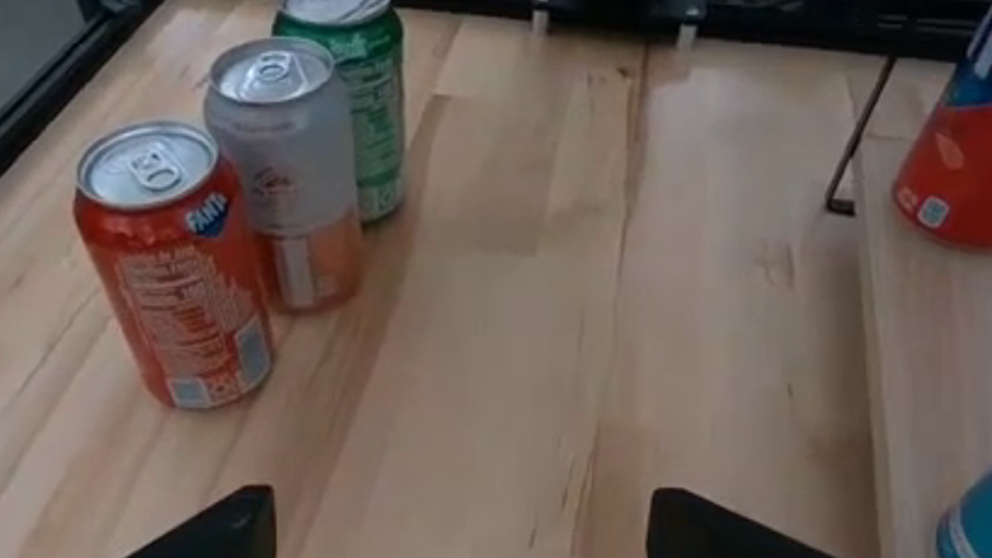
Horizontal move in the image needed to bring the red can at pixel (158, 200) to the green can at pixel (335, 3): right.
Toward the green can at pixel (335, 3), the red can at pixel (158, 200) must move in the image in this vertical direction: up.
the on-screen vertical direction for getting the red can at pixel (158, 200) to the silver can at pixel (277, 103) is up
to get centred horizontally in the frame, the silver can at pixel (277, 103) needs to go right.
